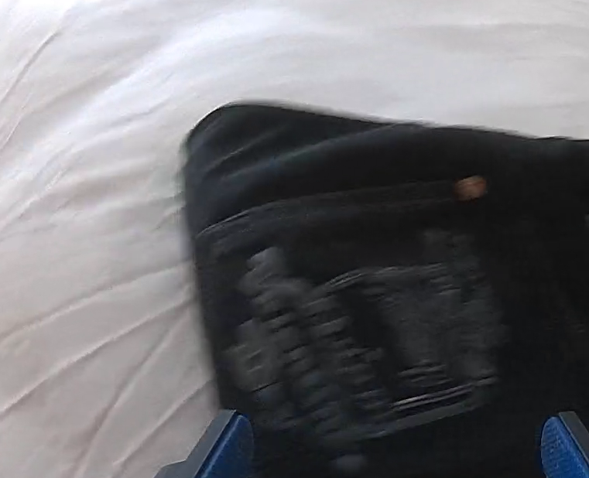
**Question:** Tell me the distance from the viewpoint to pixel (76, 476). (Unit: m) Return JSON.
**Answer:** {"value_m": 0.16}

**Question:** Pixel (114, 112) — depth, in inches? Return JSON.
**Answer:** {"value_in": 11}

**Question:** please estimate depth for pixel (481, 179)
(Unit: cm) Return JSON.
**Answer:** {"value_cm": 19}

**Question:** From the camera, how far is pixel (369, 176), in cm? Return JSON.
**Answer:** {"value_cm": 19}

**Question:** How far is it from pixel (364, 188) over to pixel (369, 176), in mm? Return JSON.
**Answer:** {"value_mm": 5}

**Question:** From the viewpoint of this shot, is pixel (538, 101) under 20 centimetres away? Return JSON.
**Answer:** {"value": false}

